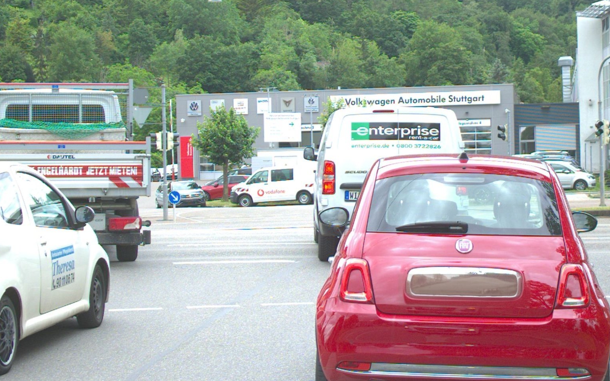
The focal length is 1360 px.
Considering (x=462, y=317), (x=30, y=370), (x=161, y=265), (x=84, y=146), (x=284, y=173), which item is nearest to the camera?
(x=462, y=317)

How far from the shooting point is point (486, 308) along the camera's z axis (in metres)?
6.95

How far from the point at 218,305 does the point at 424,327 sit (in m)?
6.32

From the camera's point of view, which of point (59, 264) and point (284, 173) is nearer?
point (59, 264)

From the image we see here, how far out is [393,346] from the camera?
22.6 feet

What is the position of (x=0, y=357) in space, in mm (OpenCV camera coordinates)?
(-1977, 1076, 8881)

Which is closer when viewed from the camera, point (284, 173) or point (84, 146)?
point (84, 146)

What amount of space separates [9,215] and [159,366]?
1.49 metres

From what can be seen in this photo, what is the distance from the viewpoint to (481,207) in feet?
23.0

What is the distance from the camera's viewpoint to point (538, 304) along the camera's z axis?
22.6 ft

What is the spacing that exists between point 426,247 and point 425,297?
12.4 inches

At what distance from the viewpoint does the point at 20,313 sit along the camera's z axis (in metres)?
9.24

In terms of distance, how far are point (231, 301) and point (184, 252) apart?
229 inches

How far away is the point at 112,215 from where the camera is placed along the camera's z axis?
53.7ft

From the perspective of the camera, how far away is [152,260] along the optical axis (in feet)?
59.0

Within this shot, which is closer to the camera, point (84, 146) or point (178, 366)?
point (178, 366)

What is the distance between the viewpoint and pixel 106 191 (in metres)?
15.9

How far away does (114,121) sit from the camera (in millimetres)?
18559

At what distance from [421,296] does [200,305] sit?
6395mm

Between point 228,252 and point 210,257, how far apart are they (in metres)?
0.41

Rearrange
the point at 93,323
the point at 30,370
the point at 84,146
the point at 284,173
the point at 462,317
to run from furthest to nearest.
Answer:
the point at 284,173
the point at 84,146
the point at 93,323
the point at 30,370
the point at 462,317

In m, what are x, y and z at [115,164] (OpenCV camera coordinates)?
(-2.21, -0.30, 15.93)

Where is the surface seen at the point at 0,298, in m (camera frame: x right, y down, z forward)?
(-1.97, 0.70, 8.86)
